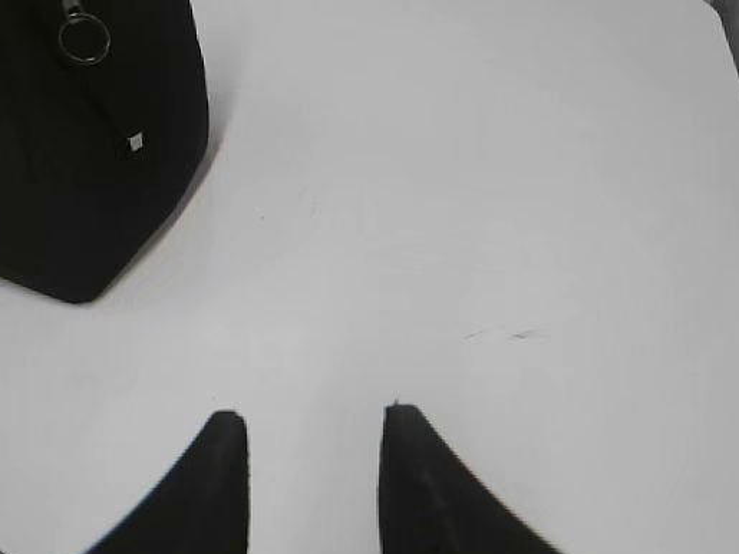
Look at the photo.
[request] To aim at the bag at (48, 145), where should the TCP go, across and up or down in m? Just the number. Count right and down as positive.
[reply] [-0.124, -0.009]
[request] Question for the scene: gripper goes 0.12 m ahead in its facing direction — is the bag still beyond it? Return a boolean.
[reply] true
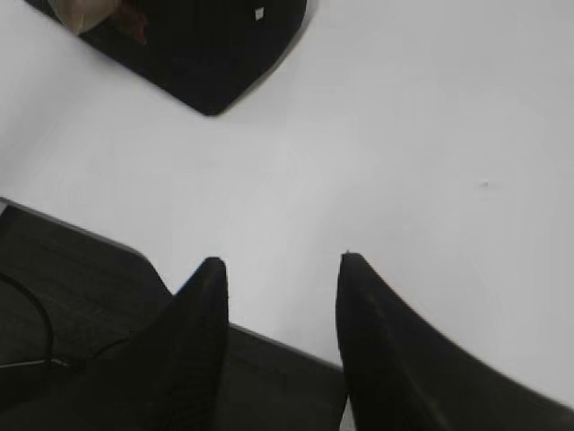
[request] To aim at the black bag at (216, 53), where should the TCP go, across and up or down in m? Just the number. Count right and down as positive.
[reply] [-0.050, -0.032]
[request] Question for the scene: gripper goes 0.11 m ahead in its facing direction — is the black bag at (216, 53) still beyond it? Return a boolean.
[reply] true
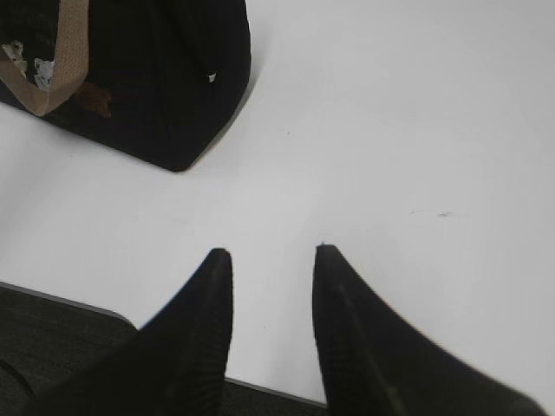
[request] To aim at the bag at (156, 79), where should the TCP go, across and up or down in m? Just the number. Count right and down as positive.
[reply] [-0.090, -0.014]
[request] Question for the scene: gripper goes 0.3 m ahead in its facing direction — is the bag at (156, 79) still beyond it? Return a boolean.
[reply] false
